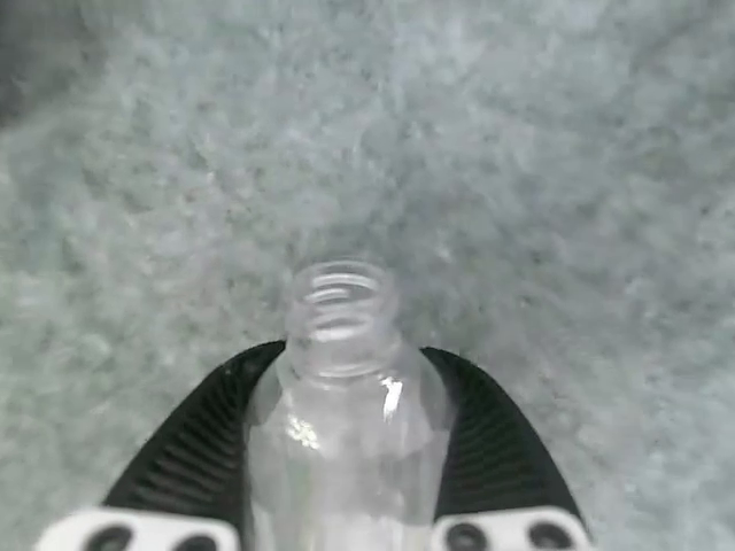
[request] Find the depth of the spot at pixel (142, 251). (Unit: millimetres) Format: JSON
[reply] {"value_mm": 118}
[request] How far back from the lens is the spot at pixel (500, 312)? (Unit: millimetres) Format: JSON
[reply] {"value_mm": 123}
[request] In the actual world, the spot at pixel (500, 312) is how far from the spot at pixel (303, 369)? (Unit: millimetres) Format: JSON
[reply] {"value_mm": 48}
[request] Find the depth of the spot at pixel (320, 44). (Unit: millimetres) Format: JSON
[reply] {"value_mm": 99}
